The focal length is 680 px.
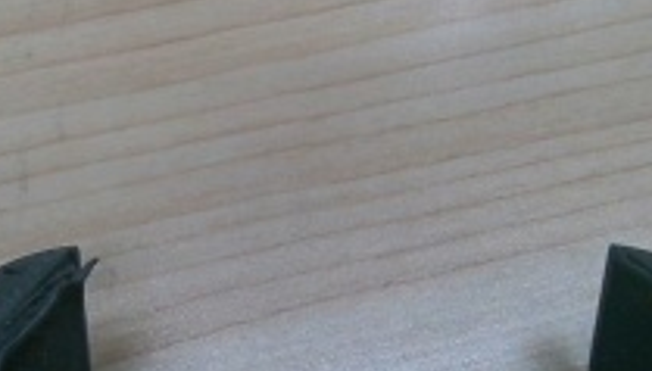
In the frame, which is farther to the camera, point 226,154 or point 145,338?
point 226,154

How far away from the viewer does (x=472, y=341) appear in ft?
0.37

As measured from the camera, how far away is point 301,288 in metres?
0.12

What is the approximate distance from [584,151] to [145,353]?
0.09 m

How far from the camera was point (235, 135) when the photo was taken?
0.13m

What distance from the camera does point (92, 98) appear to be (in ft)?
0.44

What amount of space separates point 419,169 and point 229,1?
0.06 m

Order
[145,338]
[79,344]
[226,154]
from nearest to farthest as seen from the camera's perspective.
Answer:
1. [79,344]
2. [145,338]
3. [226,154]

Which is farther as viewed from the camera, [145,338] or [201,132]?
[201,132]

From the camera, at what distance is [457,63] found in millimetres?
145

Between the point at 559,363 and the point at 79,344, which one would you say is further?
the point at 559,363

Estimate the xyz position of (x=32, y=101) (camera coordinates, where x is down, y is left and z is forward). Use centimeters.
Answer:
(-1.7, 5.9, 13.3)

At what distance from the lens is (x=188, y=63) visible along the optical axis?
0.461 ft

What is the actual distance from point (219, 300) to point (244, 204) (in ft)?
0.06

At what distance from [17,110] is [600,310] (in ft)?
0.36

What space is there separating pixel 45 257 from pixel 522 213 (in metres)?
0.08

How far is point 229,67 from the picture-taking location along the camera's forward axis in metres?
0.14

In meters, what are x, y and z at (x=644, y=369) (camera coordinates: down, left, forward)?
(0.023, -0.039, 0.085)

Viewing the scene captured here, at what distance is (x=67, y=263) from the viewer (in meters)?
0.09

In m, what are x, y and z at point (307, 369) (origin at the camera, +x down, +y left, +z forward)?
(0.030, 0.003, 0.108)

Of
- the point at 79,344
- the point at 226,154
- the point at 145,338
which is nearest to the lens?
the point at 79,344

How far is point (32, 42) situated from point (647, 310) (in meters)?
0.12

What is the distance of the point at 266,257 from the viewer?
119 millimetres
